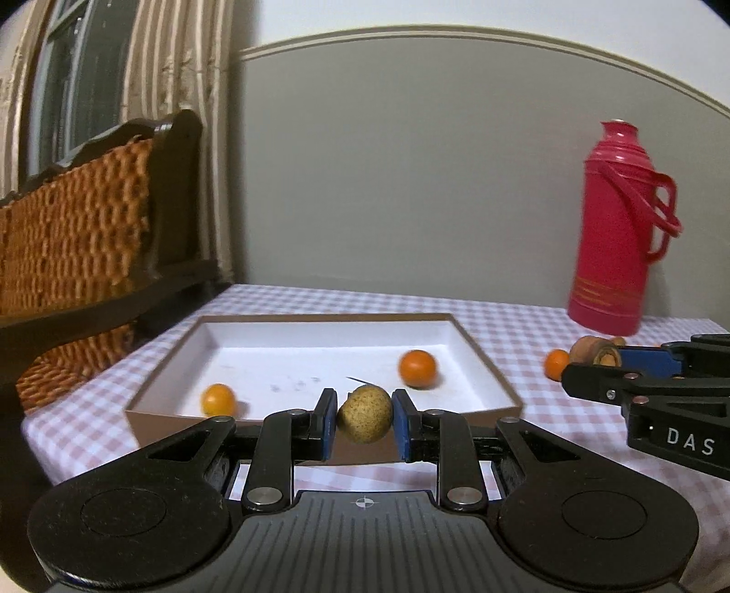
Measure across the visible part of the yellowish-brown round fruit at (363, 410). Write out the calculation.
Real size ≈ 2.2 cm
Endpoints: (348, 396), (386, 433)
Size in pixels = √((386 - 348)² + (433 - 396)²) = 53 px
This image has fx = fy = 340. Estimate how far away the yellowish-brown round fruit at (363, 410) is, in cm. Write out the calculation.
Depth = focal length · real size / size in pixels = 340 · 2.2 / 53 = 14.1 cm
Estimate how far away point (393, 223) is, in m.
0.659
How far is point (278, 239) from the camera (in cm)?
72.5
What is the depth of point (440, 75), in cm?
53.6
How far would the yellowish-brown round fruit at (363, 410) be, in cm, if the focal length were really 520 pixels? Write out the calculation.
Depth = focal length · real size / size in pixels = 520 · 2.2 / 53 = 21.6 cm
